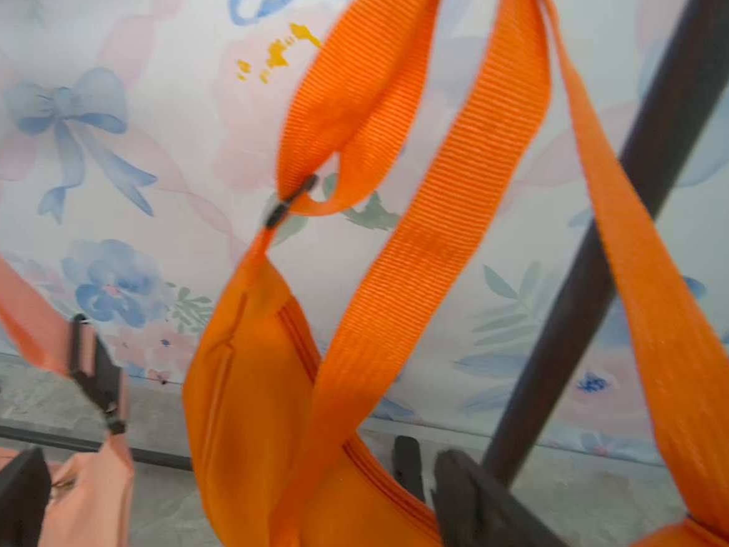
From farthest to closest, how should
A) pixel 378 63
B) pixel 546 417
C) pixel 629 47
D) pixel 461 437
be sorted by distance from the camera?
pixel 461 437 → pixel 629 47 → pixel 546 417 → pixel 378 63

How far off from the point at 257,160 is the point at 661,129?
31.3 cm

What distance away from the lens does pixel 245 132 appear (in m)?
0.377

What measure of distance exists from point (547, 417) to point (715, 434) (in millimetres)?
86

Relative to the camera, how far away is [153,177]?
0.402 m

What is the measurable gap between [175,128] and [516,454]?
0.357m

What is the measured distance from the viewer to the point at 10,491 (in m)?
0.069

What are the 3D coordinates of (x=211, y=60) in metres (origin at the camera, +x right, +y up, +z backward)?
(-0.134, 0.177, -0.340)

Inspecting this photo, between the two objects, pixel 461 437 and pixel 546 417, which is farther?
pixel 461 437

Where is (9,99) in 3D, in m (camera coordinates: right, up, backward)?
(-0.365, 0.168, -0.347)

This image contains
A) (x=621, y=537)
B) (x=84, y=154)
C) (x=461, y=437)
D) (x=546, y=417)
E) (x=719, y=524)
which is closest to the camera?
(x=719, y=524)

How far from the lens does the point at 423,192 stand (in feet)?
0.431

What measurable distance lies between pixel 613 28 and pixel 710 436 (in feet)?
0.937

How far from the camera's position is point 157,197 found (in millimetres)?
415

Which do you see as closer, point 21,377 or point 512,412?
point 512,412

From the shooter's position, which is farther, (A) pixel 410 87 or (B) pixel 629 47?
(B) pixel 629 47

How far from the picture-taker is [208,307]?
498 millimetres

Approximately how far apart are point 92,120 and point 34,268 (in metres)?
0.240

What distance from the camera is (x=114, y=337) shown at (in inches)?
21.02

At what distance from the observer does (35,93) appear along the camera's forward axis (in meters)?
0.345

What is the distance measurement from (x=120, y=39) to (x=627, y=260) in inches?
15.35

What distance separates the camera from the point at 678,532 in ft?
0.579

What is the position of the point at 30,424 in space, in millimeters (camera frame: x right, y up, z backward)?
(-446, -195, -487)
